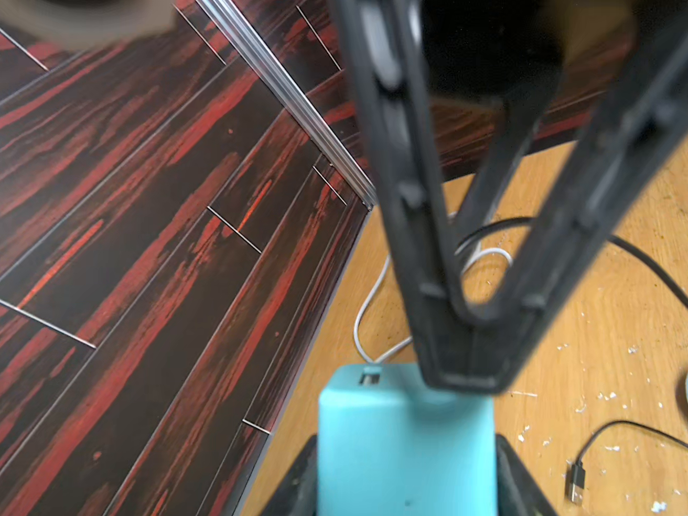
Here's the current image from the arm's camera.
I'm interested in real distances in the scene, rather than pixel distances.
The segment joining the point at [229, 89] and the point at [644, 443] has a length of 28 in.
The segment joining the point at [287, 161] and the point at [98, 496] has a length of 20 in.
The segment joining the point at [174, 295] and the point at [58, 293] has a length of 5 in.
The range from the camera to the point at [287, 161] is 27 in.
The distance from the camera to the point at [58, 293] comes out to 18 in.
Of the point at [677, 250] and the point at [229, 89], the one farther from the camera is the point at [229, 89].
The depth of the point at [98, 496] is 18 in.
